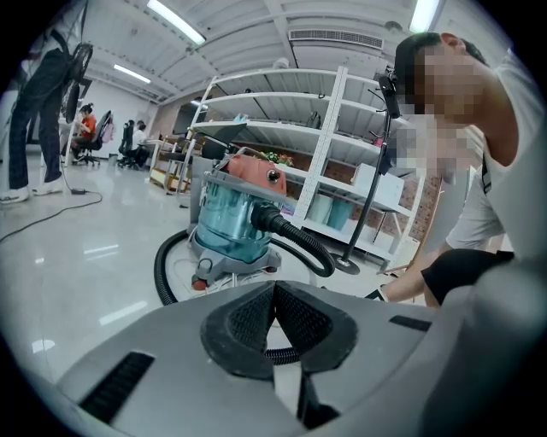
(1) I'm trying to figure out if point (217, 234) or point (336, 160) is closer to the camera. Which?
(A) point (217, 234)
(B) point (336, 160)
Solution: A
(2) The teal vacuum cleaner seen at (236, 213) and point (157, 193): how much farther off is the second one?
(A) 0.548 metres
(B) 0.771 metres
Solution: B
(3) Tell me how far into the scene point (255, 277) sits, measured from the camera.
(A) 0.482 metres
(B) 0.803 metres
Solution: A
(4) In terms of distance from the camera, does point (179, 288) exceed point (369, 168)?
(A) No
(B) Yes
Solution: A
(5) Give an estimate of the distance between point (217, 234) and the teal vacuum cleaner seen at (236, 213).
(A) 0.093 metres
(B) 0.012 metres
(C) 0.023 metres
(D) 0.047 metres
Solution: A
(6) Need depth of point (313, 103) from the camera.
(A) 1.135 metres
(B) 2.163 metres
Solution: A
